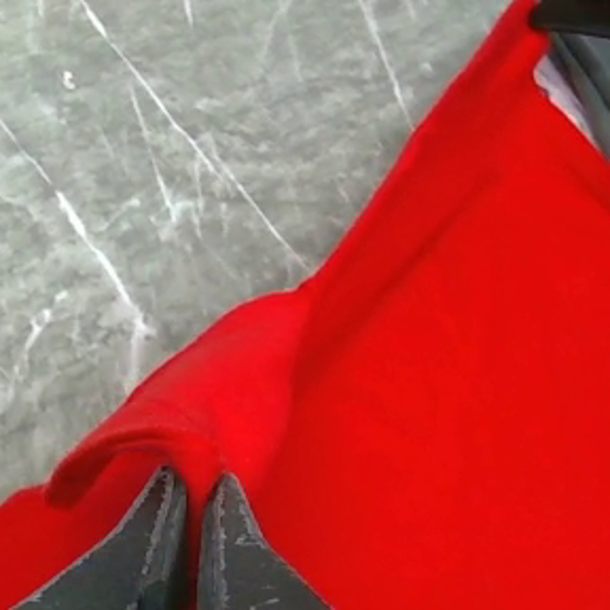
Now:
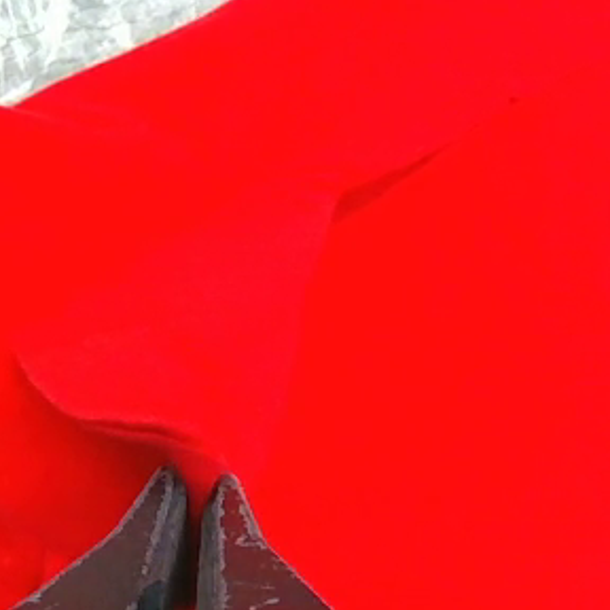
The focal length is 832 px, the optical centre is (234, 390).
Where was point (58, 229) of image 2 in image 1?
hidden
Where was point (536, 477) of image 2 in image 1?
out of view
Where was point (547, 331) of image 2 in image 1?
[586, 593]
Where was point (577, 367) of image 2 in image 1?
out of view
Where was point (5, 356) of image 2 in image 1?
out of view
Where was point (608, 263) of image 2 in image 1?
out of view
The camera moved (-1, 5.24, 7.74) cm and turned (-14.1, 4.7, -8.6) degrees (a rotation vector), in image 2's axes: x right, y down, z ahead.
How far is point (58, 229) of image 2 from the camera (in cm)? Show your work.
Match in image 1: hidden, so can't triangulate
Depth by eye ≈ 29.5 cm
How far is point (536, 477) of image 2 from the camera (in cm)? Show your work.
Match in image 1: out of view, so can't triangulate
Depth by eye ≈ 40.8 cm
